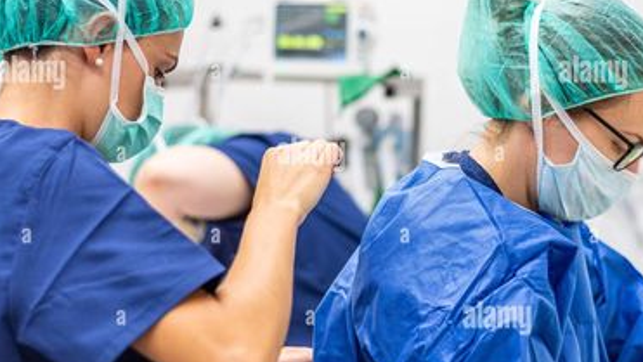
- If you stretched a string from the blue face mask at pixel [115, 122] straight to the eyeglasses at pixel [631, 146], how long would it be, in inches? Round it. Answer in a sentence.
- The straight-line distance between the blue face mask at pixel [115, 122] and the eyeglasses at pixel [631, 146] is 23 in.
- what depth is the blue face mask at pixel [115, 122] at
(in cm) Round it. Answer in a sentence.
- From the viewpoint of this photo, the blue face mask at pixel [115, 122] is 159 cm away.
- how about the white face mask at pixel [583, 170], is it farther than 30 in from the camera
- yes
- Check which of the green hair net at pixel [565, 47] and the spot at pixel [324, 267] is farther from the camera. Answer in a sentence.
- Between the green hair net at pixel [565, 47] and the spot at pixel [324, 267], the greater distance from the camera belongs to the spot at pixel [324, 267].
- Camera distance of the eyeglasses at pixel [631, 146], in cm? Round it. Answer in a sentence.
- The range from the camera to the eyeglasses at pixel [631, 146] is 166 cm.
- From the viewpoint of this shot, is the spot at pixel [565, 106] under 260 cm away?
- yes
